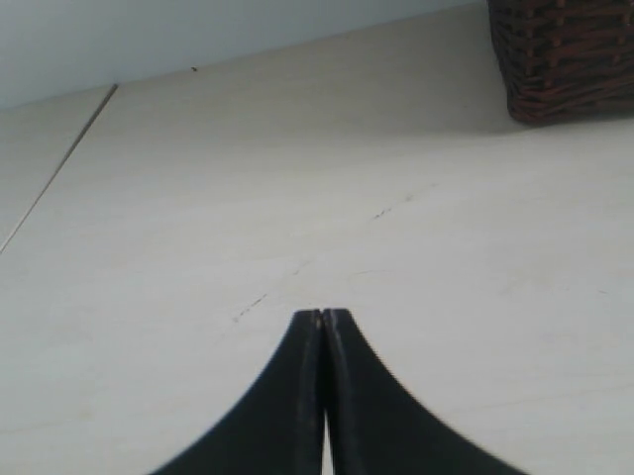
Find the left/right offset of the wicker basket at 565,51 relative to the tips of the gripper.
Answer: Approximately 17.4 cm right.
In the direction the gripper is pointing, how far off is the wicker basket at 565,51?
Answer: Around 26.5 cm forward.
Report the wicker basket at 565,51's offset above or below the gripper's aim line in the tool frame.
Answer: Move 5.8 cm up.
